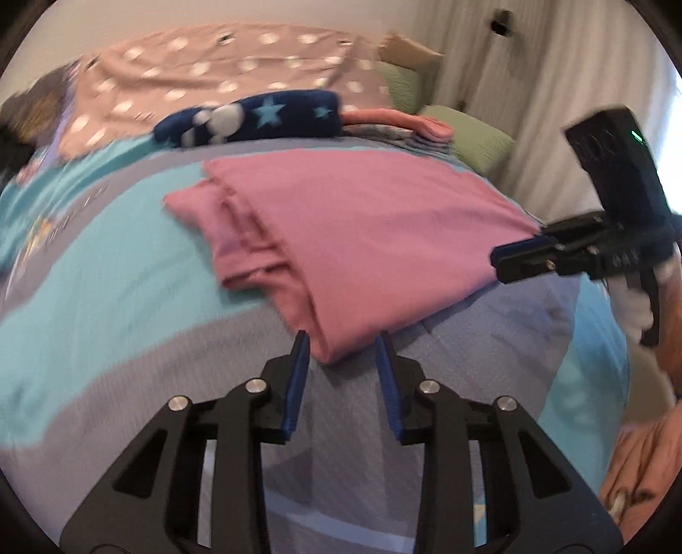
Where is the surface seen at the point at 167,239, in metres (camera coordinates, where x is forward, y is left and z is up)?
(0.176, 0.139, 0.025)

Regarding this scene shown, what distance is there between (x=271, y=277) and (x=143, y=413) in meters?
0.112

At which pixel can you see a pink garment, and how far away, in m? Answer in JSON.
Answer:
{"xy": [362, 238], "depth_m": 0.202}

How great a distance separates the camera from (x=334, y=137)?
44.7cm

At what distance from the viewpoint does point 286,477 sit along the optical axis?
0.085 meters

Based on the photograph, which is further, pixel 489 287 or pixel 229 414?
pixel 489 287

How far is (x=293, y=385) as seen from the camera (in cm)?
8.5

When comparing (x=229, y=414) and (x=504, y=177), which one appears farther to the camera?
(x=504, y=177)

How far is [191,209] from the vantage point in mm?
183

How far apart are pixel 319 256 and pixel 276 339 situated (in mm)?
64

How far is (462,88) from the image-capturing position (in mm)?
1168

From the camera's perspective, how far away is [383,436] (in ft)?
0.346

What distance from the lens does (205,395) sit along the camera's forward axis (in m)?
0.105

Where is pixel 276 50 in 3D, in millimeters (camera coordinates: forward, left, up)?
(803, 278, 940)

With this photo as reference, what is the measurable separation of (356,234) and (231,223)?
0.097 meters

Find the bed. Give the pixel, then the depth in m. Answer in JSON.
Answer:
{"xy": [127, 264], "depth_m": 0.156}

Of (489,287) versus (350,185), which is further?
(350,185)

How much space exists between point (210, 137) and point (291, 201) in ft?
0.983

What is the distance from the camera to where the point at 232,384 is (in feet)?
0.367
